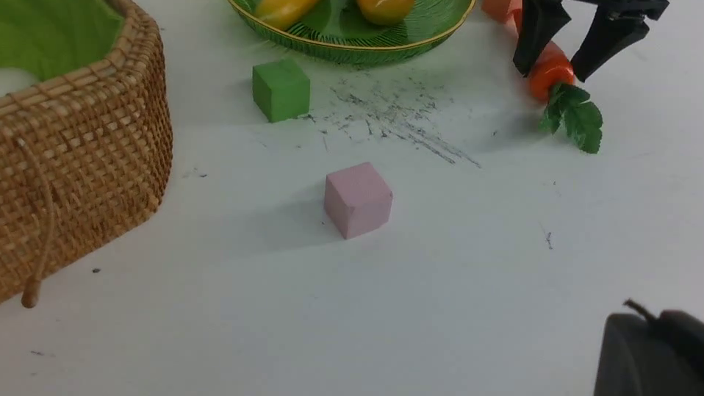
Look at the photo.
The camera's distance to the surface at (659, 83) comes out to 65.4 cm.
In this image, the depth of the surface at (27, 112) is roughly 35.1 cm.
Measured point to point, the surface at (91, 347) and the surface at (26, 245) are 7.0 cm apart.
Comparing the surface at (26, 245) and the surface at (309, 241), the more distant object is the surface at (309, 241).
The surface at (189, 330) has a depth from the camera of 40.2 cm.
